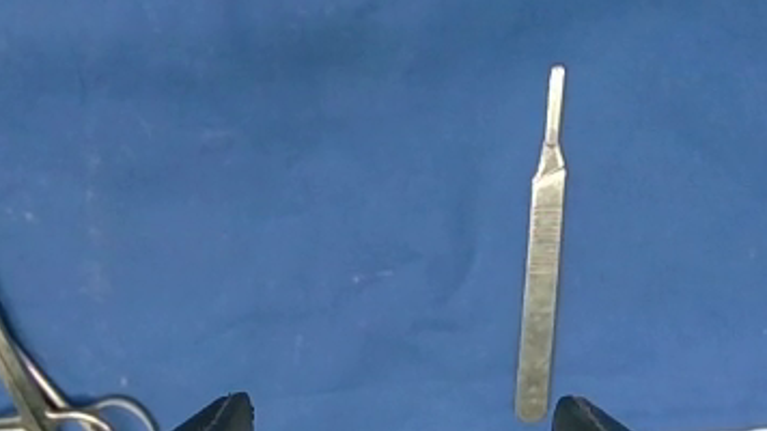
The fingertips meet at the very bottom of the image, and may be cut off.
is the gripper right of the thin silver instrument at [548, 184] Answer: no
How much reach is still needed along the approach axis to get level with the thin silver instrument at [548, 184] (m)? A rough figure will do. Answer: about 0.11 metres
